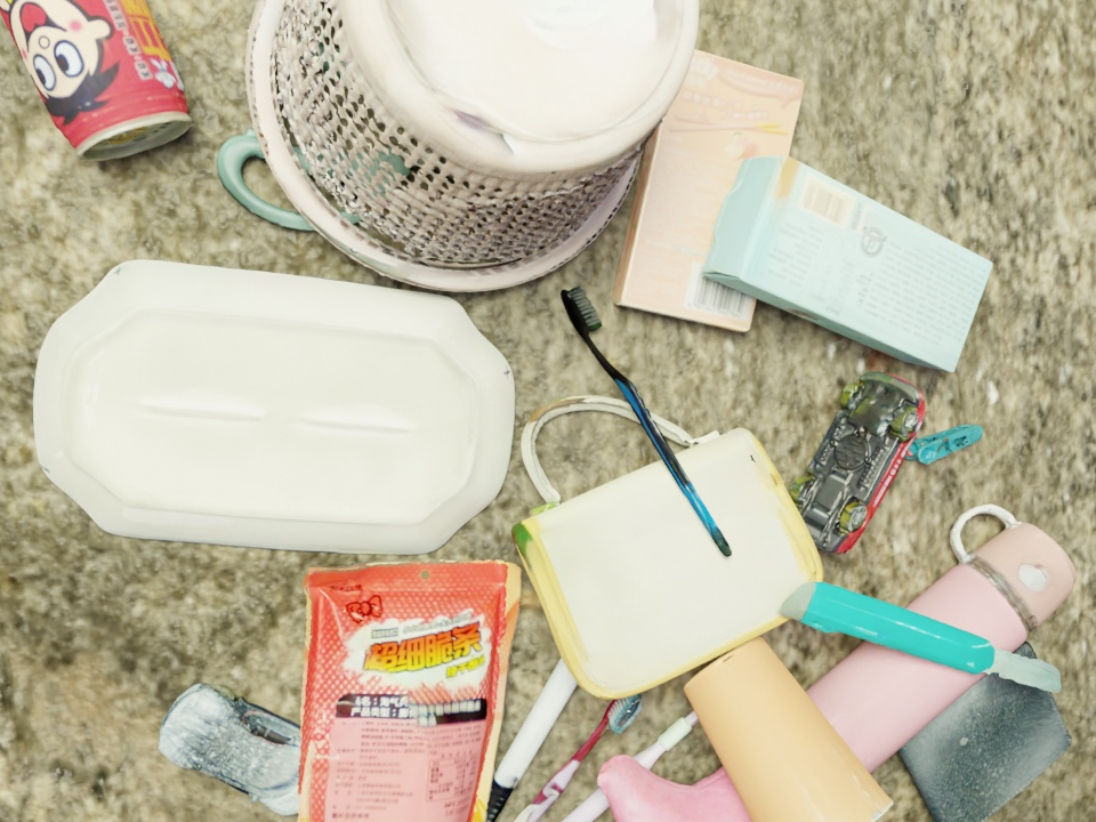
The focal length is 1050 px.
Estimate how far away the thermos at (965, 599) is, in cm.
68.9
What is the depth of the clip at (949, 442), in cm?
69.8
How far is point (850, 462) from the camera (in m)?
0.646
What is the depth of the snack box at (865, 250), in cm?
63.5
